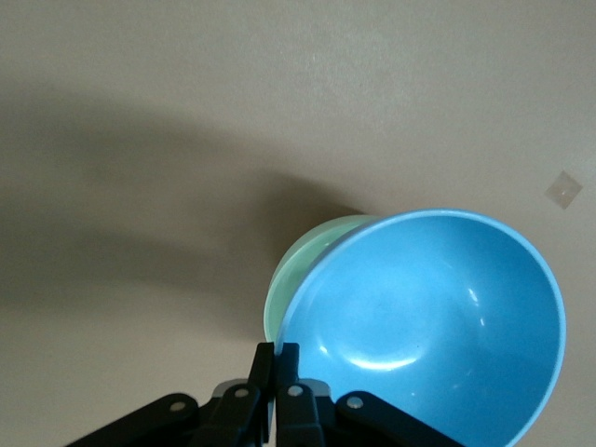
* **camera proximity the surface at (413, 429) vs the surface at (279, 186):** The surface at (413, 429)
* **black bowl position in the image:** Not in view
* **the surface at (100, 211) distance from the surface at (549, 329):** 26.5 centimeters
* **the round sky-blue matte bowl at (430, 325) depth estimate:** 20.0 centimeters
